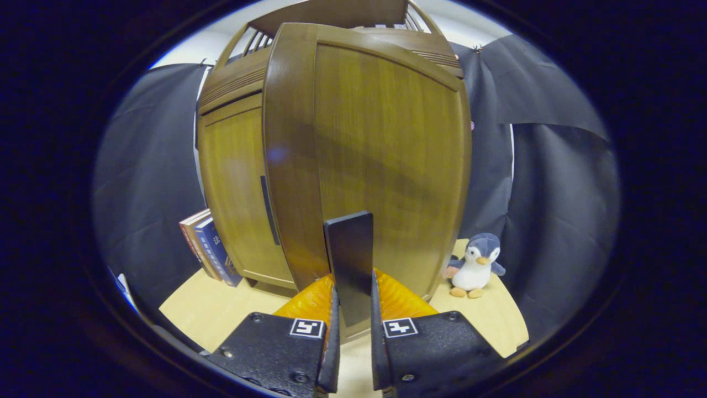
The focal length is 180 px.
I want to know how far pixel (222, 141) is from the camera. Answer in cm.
about 26.8 centimeters
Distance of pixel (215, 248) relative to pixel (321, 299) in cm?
about 52.4 centimeters
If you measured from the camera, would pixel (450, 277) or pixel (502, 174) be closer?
pixel (450, 277)
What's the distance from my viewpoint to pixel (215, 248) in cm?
about 40.6 centimeters
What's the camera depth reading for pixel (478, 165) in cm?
about 70.0 centimeters
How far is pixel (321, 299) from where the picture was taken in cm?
about 9.6 centimeters
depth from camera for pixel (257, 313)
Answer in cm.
about 6.2 centimeters
